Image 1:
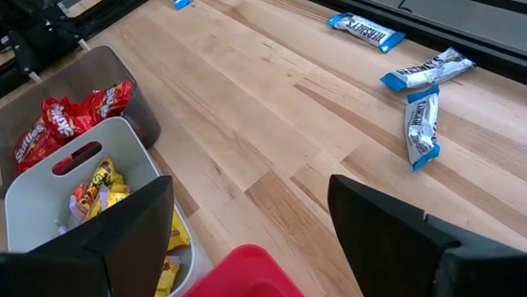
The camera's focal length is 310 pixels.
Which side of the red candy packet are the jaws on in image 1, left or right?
right
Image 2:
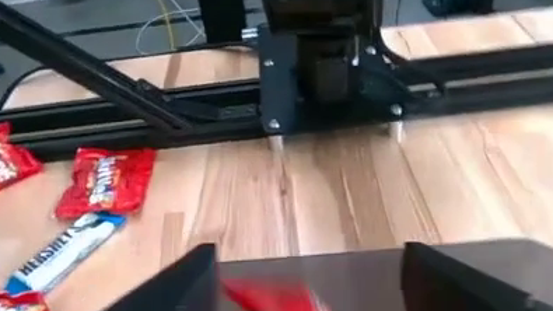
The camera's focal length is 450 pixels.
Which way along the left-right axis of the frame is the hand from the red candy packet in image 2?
right
